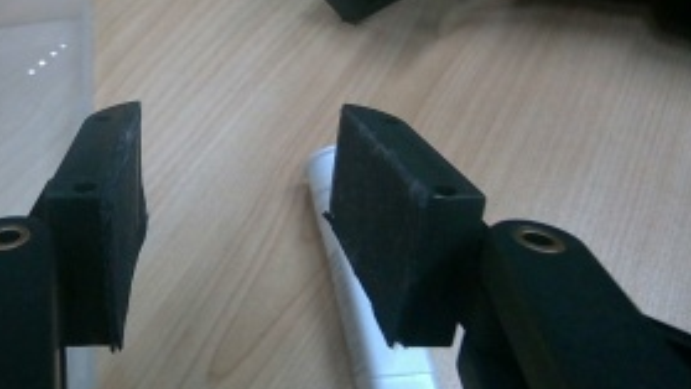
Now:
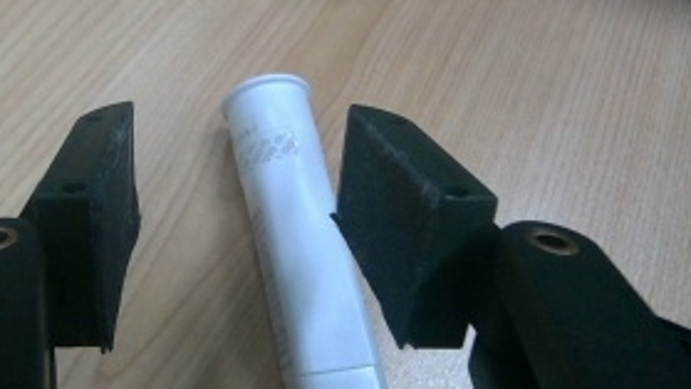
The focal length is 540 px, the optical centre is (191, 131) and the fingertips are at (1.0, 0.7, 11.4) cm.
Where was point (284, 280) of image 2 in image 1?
[358, 305]
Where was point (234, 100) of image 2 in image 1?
[315, 161]
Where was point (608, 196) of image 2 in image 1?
[629, 249]
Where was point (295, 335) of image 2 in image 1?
[367, 348]
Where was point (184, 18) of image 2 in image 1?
[267, 90]
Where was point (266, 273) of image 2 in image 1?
[341, 301]
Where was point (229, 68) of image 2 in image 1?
[305, 133]
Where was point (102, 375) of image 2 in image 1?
[213, 374]
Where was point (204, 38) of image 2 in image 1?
[284, 107]
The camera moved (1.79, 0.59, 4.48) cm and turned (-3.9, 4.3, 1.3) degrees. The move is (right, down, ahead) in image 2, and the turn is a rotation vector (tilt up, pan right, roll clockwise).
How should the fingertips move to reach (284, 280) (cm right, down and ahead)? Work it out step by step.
Same point in image 1: (358, 305)
Lens distortion: small
Without the rotation = (358, 305) rotated by (3.9, -4.3, -1.3) degrees = (315, 259)
Parallax in x = 315 - 284 = 31 px
Pixels from centre = 315 - 191 = 124 px
Depth = (focal length * move right - pixels from centre * move ahead) / parallax = (540 * 1.79 - 124 * 4.48) / 31 = (966.6 - 555.52) / 31 = 411.08 / 31 = 13.3 cm
Right of the camera = (x - centre x) * depth / focal length = (284 - 191) * 13.3 / 540 = 2.3 cm
Down from the camera = (y - centre y) * depth / focal length = (280 - 131) * 13.3 / 540 = 3.7 cm
Offset = (right, down, depth) - fingertips = (2.3, 3.7, 13.3) - (1.0, 0.7, 11.4) = (1.3, 3.0, 1.9) cm
Between the fingers? no
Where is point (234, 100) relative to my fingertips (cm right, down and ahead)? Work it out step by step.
Same point in image 1: (315, 161)
Lens distortion: small
Without the rotation = (315, 161) rotated by (3.9, -4.3, -1.3) degrees = (273, 122)
Parallax in x = 273 - 234 = 39 px
Pixels from centre = 273 - 191 = 82 px
Depth = (focal length * move right - pixels from centre * move ahead) / parallax = (540 * 1.79 - 82 * 4.48) / 39 = (966.6 - 367.36) / 39 = 599.24 / 39 = 15.4 cm
Right of the camera = (x - centre x) * depth / focal length = (234 - 191) * 15.4 / 540 = 1.2 cm
Down from the camera = (y - centre y) * depth / focal length = (100 - 131) * 15.4 / 540 = -0.9 cm
Offset = (right, down, depth) - fingertips = (1.2, -0.9, 15.4) - (1.0, 0.7, 11.4) = (0.2, -1.6, 4.0) cm
Between the fingers? no
